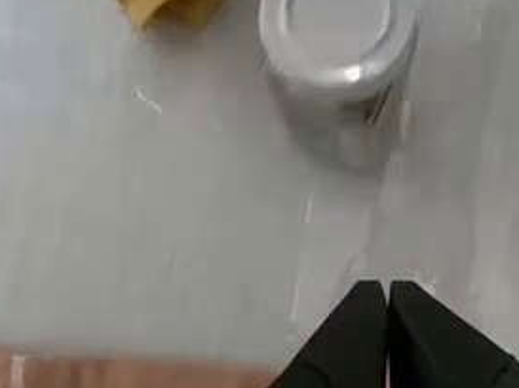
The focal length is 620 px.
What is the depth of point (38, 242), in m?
0.279
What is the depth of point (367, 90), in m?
0.176
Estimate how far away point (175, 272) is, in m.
0.274
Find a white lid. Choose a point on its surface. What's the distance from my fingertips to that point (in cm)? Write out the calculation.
Where the fingertips would meet: pixel (390, 313), depth ≈ 11.0 cm
White lid: pixel (339, 2), depth ≈ 17.5 cm
Ahead = object depth - fingertip depth = 17.5 - 11.0 = 6.5 cm
Right of the fingertips ≈ -0.9 cm
Down from the fingertips ≈ -7.7 cm
Straight-line distance = √(ahead² + right² + down²) = √(6.5² + (-0.9)² + (-7.7)²) = 10.1 cm
